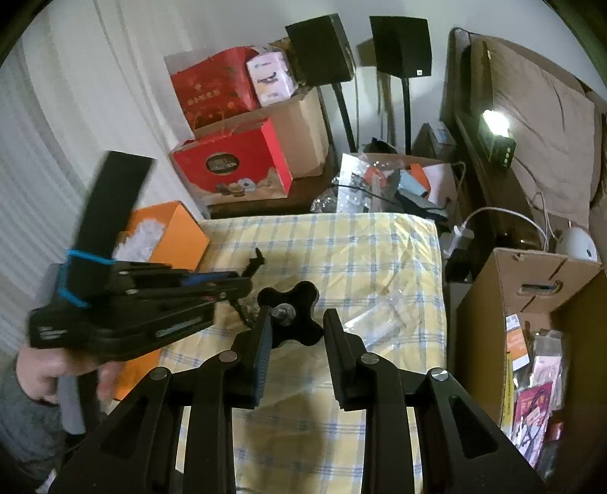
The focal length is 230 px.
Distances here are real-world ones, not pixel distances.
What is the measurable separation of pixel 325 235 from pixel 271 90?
51.9 cm

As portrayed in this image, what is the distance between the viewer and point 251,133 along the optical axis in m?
0.545

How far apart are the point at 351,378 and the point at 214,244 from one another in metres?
0.360

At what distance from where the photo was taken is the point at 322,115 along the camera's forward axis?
0.759 metres

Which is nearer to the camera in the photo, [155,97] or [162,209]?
[162,209]

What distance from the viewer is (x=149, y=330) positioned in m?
0.088

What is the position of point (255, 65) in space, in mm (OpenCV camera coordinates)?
(-123, -532, 501)

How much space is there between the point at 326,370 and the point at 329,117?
0.926 metres

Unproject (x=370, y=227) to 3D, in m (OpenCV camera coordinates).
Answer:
(0.104, -0.034, 0.321)

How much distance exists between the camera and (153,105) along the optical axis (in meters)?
0.521

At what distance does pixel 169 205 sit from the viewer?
0.330m

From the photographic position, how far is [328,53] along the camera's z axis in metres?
0.475

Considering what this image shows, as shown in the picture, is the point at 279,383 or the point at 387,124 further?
the point at 387,124

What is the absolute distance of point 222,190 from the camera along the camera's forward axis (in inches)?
28.41

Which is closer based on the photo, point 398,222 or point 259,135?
point 398,222

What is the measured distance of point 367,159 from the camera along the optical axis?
0.642 metres

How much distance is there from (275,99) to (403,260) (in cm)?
59.3
